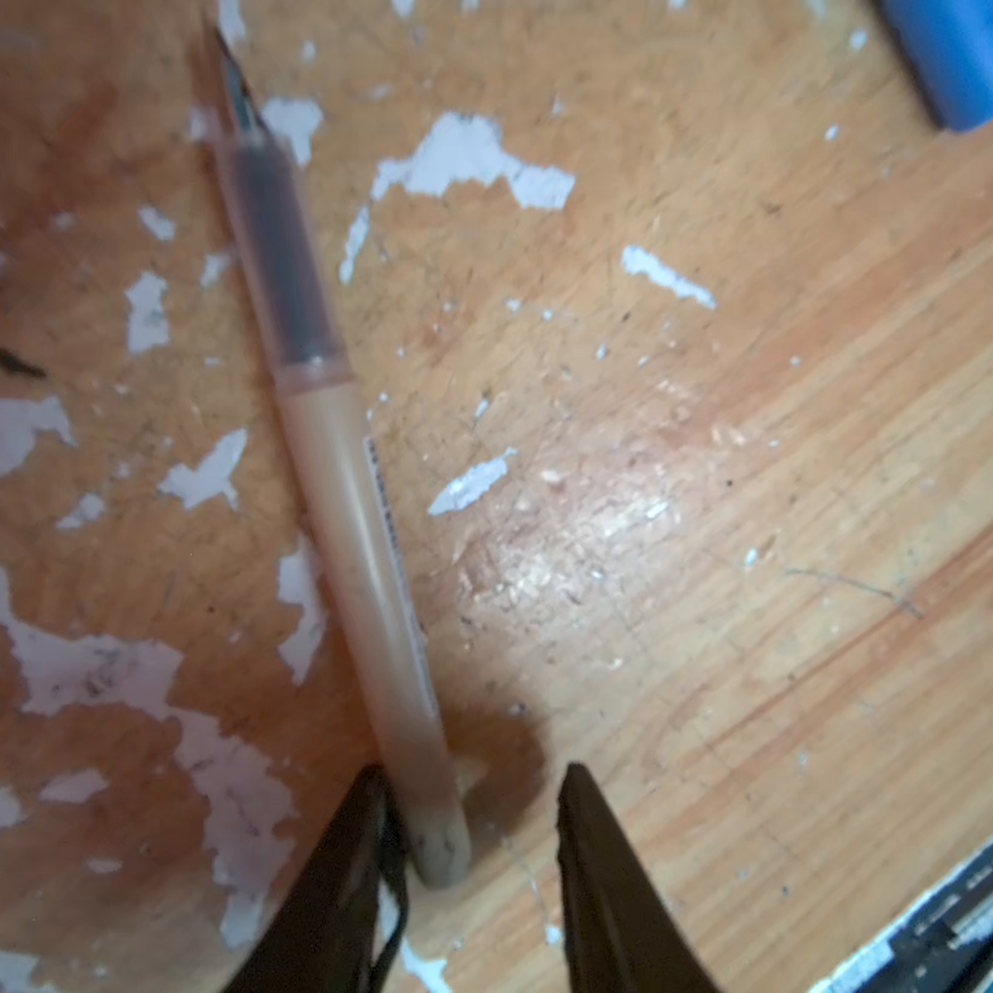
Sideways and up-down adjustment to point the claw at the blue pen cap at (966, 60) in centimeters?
8.3 cm right, 10.4 cm up.
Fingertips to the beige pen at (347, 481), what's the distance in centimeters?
About 5.5 cm.
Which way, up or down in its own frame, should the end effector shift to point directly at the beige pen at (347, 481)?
Up.
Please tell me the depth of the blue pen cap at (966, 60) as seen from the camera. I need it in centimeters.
About 9.1 cm.
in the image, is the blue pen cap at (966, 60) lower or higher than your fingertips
Higher.
